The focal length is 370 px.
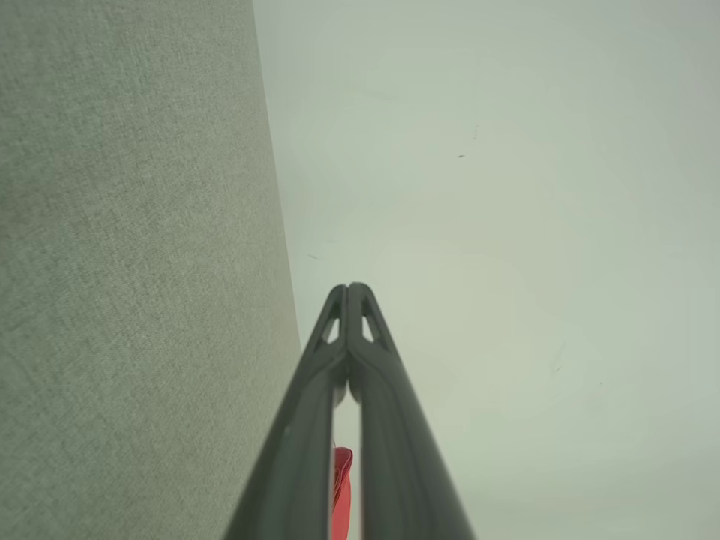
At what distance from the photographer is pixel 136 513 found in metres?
0.182

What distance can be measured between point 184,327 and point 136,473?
3.09 inches

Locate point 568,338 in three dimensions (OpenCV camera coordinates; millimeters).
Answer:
(405, 134, 726)

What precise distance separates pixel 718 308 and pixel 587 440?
0.386m

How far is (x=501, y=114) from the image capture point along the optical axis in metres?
0.531

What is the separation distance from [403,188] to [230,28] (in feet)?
1.194

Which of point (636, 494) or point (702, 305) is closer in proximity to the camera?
point (702, 305)

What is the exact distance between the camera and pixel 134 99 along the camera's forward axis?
166 millimetres

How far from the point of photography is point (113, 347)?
0.161m

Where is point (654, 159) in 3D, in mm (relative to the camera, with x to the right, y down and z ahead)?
(439, -165, 544)

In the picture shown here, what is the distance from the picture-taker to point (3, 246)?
0.367 ft

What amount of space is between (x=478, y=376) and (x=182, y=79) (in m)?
0.737

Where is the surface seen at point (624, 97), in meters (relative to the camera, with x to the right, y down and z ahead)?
(0.370, -0.241, 0.505)

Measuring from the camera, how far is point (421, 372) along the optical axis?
2.602ft

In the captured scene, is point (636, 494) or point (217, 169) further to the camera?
point (636, 494)

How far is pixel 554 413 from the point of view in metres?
0.796

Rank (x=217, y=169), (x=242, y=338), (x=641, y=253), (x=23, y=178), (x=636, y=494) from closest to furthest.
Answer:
1. (x=23, y=178)
2. (x=217, y=169)
3. (x=242, y=338)
4. (x=641, y=253)
5. (x=636, y=494)

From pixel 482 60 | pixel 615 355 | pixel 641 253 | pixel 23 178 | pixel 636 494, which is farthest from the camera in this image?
pixel 636 494

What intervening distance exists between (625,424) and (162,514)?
3.083 ft

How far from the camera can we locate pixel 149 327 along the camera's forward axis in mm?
184

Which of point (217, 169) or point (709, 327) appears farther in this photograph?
point (709, 327)

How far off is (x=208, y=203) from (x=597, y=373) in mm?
796

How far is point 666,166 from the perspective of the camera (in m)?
0.548
